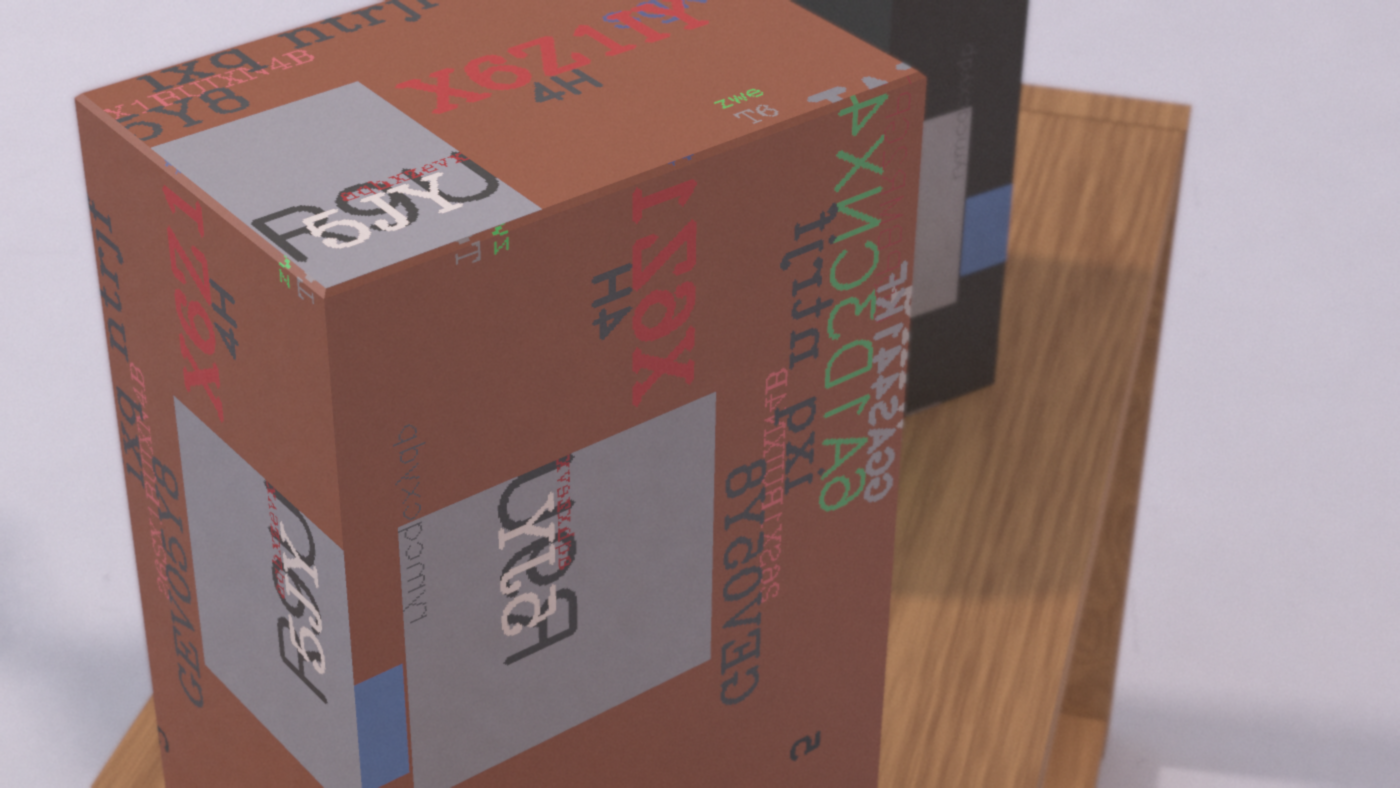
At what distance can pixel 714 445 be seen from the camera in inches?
14.08

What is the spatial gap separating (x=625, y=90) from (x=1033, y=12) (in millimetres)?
944

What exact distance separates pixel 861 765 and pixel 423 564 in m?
0.11

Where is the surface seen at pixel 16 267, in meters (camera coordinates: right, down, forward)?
(-0.273, -0.051, 1.055)

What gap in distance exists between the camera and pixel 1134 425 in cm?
75.1

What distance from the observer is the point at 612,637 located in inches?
14.27

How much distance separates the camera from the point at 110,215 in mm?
346

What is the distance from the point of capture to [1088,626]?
0.79m

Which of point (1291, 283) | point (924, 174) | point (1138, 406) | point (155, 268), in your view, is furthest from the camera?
point (1291, 283)

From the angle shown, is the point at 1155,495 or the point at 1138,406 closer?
the point at 1138,406

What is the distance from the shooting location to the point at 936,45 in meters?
0.53

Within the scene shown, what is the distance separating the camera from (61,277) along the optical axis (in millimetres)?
1049

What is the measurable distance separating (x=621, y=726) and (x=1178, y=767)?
478mm

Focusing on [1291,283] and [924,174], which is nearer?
[924,174]

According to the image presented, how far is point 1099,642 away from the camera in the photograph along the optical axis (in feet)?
2.61

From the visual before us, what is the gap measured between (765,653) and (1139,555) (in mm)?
541

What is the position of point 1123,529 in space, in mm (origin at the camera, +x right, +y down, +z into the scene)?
(124, 40, 772)

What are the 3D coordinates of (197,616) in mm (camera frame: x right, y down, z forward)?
(-71, 31, 372)

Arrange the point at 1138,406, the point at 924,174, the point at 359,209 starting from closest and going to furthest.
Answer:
the point at 359,209
the point at 924,174
the point at 1138,406

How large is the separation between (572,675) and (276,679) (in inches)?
1.57

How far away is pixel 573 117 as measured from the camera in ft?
1.11

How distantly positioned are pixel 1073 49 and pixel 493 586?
3.046ft
